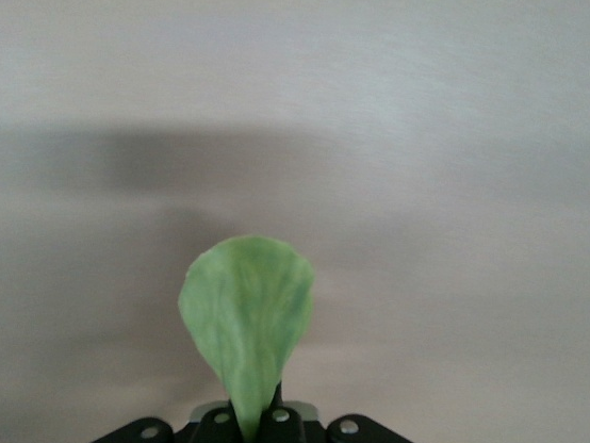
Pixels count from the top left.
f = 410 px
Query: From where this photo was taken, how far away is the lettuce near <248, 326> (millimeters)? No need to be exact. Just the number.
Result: 126
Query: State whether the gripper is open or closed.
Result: Closed on an object
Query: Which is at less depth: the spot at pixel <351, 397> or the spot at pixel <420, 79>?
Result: spot at pixel <420, 79>
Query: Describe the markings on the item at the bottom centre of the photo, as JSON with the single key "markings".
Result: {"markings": "lighter and darker streaks running lengthwise"}
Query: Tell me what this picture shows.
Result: A black gripper holds a green, leaf-shaped object in front of a plain greyish surface with blurry shadows or reflections.
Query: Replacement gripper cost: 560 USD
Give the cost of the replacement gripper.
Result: The replacement gripper costs 560 USD.
